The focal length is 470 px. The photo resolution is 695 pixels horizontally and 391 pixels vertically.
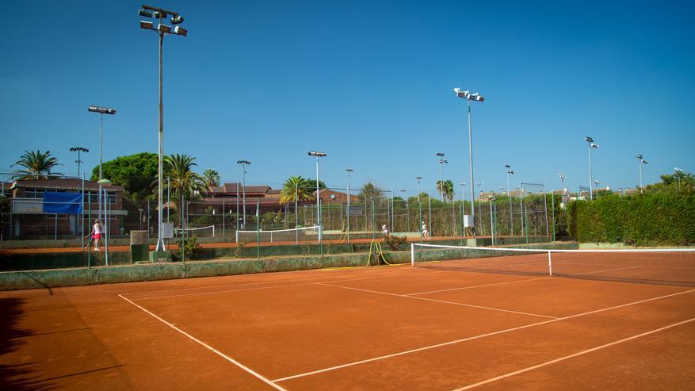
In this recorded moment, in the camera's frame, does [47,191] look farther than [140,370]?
Yes

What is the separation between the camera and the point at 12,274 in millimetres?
14499

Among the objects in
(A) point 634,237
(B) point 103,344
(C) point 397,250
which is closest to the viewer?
(B) point 103,344

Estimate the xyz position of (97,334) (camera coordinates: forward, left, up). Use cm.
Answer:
(784, 419, -232)

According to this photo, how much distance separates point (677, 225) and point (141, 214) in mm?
31557

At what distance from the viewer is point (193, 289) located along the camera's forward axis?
14136 millimetres

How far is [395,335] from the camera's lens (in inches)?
291

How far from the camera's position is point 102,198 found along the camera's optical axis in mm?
26208

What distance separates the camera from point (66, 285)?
1516 centimetres

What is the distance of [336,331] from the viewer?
7843mm

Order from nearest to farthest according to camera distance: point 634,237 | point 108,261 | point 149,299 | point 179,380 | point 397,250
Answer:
point 179,380
point 149,299
point 108,261
point 397,250
point 634,237

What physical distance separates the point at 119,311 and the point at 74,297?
3.41 meters

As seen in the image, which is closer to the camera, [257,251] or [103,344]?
[103,344]

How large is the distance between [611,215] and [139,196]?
6080cm

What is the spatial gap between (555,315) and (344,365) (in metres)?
4.89

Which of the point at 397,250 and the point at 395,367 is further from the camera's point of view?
the point at 397,250

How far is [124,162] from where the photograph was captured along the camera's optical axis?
257 feet

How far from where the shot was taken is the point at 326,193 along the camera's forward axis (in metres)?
77.7

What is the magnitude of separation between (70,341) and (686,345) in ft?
29.5

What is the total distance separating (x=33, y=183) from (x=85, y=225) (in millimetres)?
10666

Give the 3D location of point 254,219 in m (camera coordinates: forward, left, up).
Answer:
(37.40, 7.39, -1.90)

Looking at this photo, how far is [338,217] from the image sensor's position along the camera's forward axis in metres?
35.3

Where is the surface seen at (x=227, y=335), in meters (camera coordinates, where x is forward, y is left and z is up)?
(7.71, 1.98, -2.29)
